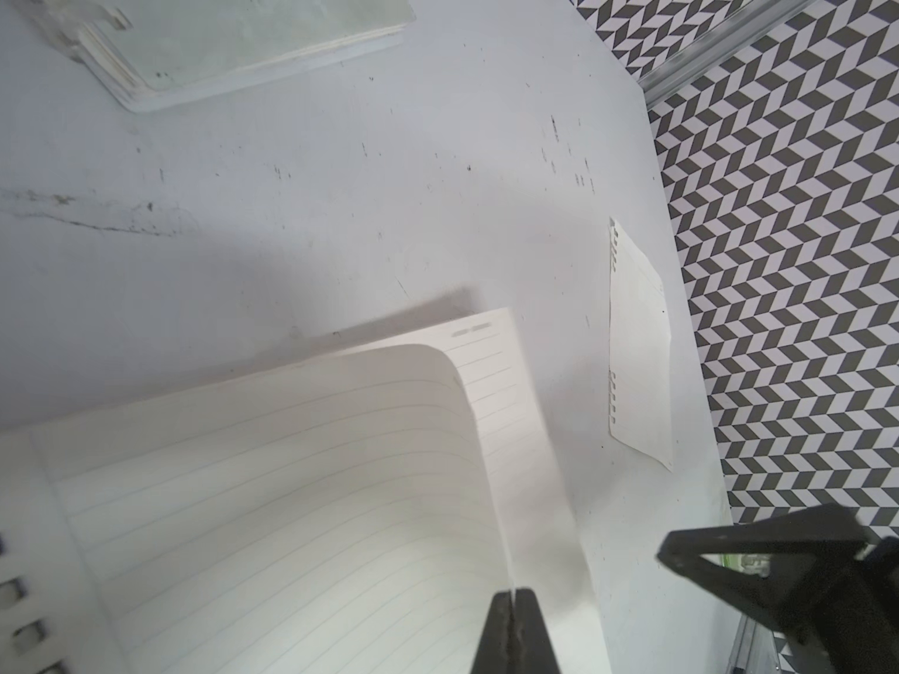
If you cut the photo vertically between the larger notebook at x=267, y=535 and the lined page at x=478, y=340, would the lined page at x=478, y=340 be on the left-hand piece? No.
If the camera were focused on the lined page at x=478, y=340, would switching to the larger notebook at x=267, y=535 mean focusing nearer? Yes.
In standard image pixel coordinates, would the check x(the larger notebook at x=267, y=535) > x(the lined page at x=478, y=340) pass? No.
